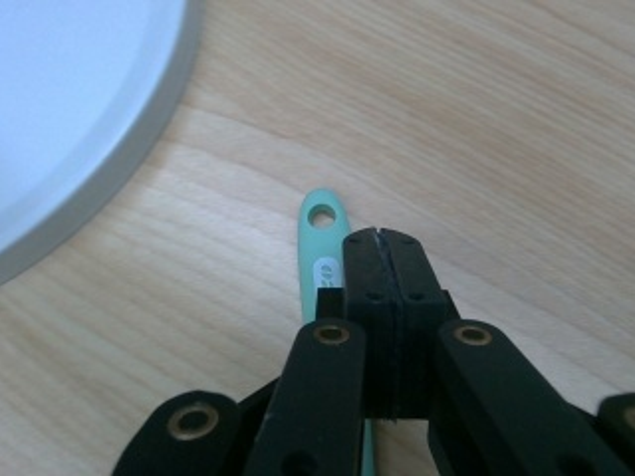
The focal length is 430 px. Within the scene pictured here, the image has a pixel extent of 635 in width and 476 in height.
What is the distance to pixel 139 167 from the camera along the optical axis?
0.454 ft

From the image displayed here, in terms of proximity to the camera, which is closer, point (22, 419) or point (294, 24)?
point (22, 419)

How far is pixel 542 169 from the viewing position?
125mm

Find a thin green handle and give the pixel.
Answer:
(324, 233)

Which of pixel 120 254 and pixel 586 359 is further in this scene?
pixel 120 254

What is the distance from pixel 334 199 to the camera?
0.126 meters

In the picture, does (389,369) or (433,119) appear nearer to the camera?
(389,369)

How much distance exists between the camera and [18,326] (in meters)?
0.126

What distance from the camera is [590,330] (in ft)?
0.360

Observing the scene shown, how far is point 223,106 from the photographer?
0.469 ft

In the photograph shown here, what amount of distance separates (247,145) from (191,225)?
0.100ft

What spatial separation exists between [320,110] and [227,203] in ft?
0.139

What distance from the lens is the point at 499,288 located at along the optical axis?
0.116 meters

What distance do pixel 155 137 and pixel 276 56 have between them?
0.049m

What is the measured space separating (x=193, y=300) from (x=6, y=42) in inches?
4.33

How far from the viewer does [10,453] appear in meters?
0.115

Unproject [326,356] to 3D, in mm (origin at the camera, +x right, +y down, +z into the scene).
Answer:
(1, 18, 67)

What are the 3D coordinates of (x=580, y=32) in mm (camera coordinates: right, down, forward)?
(88, -69, 139)
